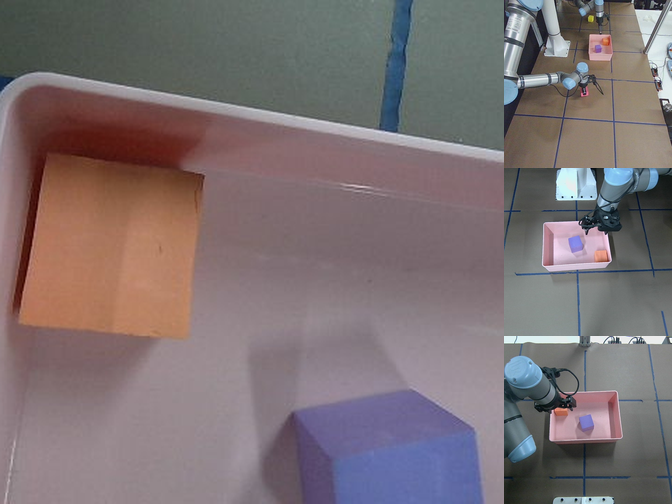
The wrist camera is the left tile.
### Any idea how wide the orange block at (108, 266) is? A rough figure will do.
around 6 cm

